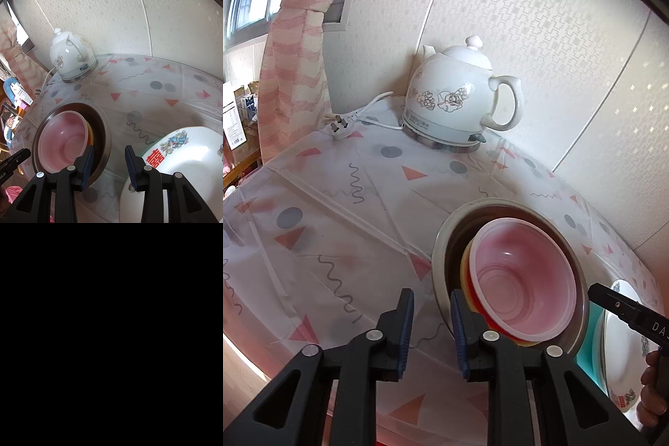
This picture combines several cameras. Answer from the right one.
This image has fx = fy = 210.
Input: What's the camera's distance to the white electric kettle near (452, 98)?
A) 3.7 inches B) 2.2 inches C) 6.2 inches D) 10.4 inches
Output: D
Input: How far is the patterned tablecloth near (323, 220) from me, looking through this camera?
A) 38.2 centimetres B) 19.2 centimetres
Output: B
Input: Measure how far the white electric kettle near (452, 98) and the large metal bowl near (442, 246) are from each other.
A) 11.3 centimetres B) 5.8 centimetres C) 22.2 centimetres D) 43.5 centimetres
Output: C
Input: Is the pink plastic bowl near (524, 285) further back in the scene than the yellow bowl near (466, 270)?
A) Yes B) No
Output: A
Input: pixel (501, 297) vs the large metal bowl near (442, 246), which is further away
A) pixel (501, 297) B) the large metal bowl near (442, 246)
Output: A
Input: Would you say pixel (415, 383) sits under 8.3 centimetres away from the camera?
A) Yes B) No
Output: B
